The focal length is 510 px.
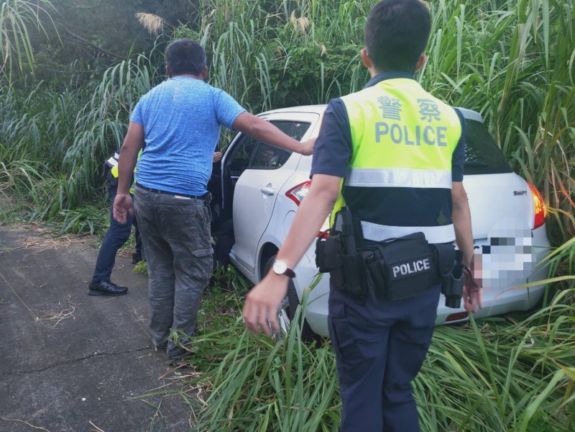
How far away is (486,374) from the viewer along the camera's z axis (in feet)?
8.09

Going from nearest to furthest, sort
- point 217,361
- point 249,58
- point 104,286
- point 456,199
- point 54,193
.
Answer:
point 456,199
point 217,361
point 104,286
point 249,58
point 54,193

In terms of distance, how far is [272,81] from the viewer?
5738mm

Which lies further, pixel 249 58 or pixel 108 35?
pixel 108 35

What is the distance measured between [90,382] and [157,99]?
5.49ft

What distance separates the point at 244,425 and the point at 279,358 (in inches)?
13.9

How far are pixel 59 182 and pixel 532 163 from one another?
240 inches

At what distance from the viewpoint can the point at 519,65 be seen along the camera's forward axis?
10.6 feet

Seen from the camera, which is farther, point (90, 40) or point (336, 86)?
point (90, 40)

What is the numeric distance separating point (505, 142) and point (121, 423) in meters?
2.88

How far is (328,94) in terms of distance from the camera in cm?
555

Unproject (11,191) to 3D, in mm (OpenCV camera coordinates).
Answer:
(-3856, -347, 7109)

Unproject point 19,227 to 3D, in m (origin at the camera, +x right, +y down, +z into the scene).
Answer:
(-3.58, 0.16, 6.77)

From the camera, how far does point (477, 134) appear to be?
10.0 feet

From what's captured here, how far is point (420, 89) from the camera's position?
1.69 m

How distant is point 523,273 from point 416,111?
51.9 inches

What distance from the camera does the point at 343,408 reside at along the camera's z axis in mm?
1712

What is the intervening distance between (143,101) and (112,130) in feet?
12.0

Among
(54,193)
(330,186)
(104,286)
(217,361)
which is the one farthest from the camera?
(54,193)

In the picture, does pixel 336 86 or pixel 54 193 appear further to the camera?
pixel 54 193

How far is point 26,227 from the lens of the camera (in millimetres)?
6793

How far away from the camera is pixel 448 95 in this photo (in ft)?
12.2

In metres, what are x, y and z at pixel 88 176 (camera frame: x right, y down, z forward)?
(-2.67, -0.52, 6.80)
